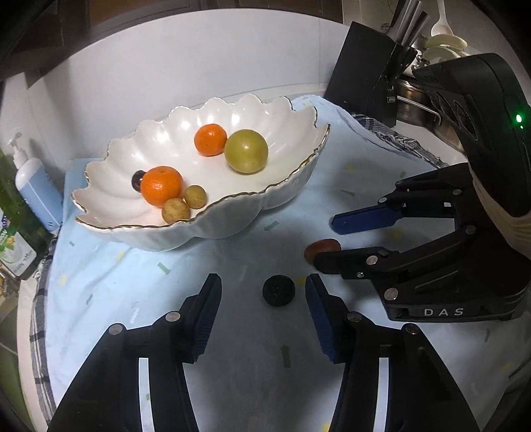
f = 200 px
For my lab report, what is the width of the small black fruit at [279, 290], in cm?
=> 2.2
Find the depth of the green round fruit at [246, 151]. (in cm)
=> 19.9
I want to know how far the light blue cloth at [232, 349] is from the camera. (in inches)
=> 4.5
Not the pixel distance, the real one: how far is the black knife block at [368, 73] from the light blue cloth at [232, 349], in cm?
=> 46.5
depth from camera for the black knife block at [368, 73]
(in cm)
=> 27.3
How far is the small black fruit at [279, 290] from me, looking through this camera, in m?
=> 0.132
